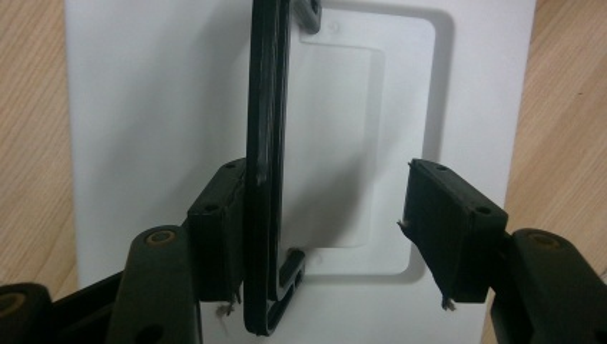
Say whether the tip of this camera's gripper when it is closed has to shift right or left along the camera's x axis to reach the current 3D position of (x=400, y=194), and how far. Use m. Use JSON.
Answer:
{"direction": "right", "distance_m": 0.032}

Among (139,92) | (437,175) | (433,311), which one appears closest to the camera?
(437,175)

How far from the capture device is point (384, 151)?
132 mm

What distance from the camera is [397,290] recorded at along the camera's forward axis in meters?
0.140

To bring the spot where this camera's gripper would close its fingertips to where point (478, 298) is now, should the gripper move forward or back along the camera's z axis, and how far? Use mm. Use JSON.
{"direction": "back", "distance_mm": 37}

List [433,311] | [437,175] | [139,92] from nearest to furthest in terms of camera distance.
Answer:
[437,175] < [139,92] < [433,311]

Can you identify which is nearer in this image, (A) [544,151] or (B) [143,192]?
(B) [143,192]

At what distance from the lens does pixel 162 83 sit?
0.121 m

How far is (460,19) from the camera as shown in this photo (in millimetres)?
126

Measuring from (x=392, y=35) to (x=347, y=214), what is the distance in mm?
76

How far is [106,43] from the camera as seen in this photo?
117mm

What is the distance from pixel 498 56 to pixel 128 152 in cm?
15.7

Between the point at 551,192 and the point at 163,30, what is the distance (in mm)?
200

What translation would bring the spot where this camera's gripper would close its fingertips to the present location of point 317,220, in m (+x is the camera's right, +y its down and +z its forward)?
(-0.004, 0.014, 0.021)

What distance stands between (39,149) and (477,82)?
0.191 metres

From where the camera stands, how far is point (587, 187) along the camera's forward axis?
16.3 cm

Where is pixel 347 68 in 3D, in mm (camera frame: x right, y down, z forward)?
(18, -42, 125)

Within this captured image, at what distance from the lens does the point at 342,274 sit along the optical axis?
0.138 metres

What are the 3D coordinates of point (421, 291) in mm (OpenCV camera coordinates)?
(55, 55, 141)

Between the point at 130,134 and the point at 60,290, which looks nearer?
the point at 130,134

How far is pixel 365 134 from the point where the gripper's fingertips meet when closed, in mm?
33

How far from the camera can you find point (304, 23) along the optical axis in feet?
0.380

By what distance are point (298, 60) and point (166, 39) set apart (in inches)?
2.02

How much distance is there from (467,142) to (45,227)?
0.192m

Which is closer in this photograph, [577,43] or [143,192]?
[143,192]

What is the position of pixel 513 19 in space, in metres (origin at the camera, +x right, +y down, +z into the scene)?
(0.087, -0.063, 0.126)

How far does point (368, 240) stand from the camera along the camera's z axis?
0.137m
